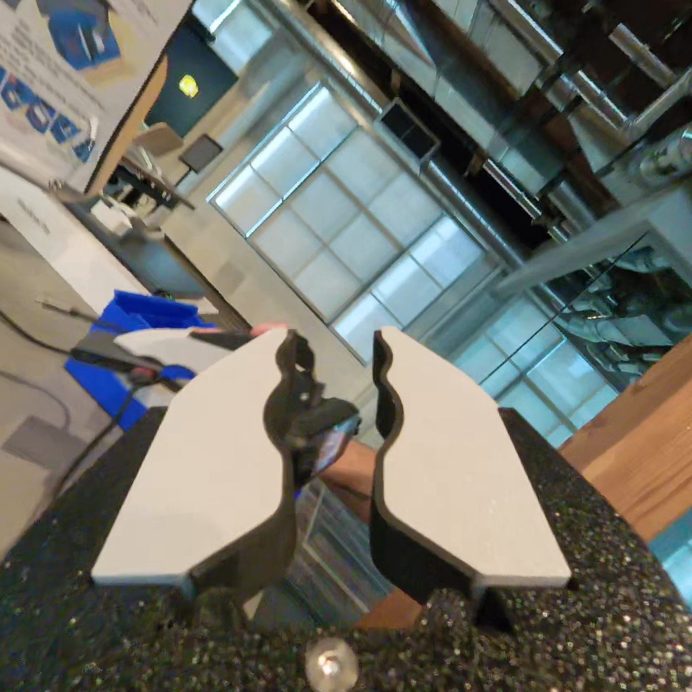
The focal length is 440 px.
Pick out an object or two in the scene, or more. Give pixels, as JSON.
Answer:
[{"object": "blue bin", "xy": [139, 317]}]

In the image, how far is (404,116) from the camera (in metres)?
4.564

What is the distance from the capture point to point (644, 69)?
8.367 feet

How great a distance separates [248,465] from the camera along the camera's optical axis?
0.078m

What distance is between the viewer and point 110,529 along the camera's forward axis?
6.6cm

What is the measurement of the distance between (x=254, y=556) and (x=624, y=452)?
0.936m

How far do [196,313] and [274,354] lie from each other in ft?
1.893

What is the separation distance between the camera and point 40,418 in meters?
0.373

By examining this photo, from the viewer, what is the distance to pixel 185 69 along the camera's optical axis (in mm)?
4189

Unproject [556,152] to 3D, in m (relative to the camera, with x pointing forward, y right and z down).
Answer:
(3.266, 1.525, -1.399)

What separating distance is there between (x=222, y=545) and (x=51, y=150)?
1.927 ft

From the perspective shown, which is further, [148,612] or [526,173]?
[526,173]

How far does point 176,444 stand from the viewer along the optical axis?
0.269ft

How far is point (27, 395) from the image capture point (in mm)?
381

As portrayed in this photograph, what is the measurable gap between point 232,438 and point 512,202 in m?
5.070

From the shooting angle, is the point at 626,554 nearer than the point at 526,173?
Yes

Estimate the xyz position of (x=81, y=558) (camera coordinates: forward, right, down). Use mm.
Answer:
(62, -39, 31)
